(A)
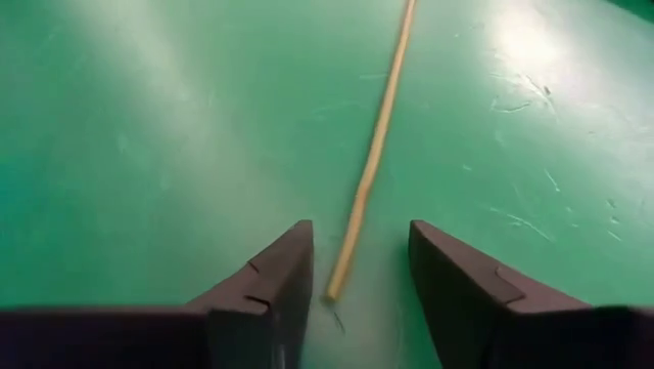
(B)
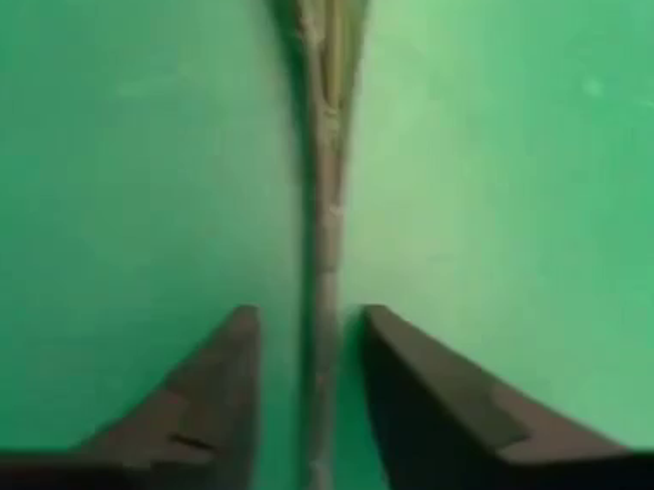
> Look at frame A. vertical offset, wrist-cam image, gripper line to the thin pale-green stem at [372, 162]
2.0 cm up
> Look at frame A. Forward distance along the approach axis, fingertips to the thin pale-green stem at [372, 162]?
2.1 cm
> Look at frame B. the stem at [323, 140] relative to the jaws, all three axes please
0.1 cm right, 3.8 cm up and 0.4 cm forward
